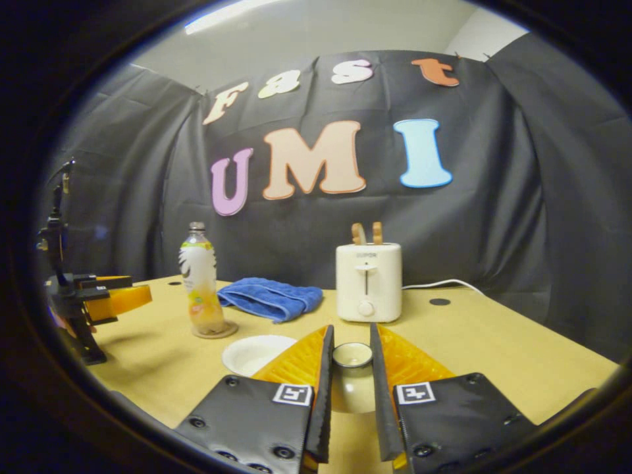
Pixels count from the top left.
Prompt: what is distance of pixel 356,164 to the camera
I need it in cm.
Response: ~71 centimeters.

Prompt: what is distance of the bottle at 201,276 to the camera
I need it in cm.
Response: ~31 centimeters.

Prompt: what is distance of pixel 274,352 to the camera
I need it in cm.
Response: ~21 centimeters.

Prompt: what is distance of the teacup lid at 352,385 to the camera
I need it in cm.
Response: ~9 centimeters.

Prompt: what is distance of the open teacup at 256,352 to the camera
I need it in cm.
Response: ~21 centimeters.

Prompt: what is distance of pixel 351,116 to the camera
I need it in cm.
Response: ~71 centimeters.

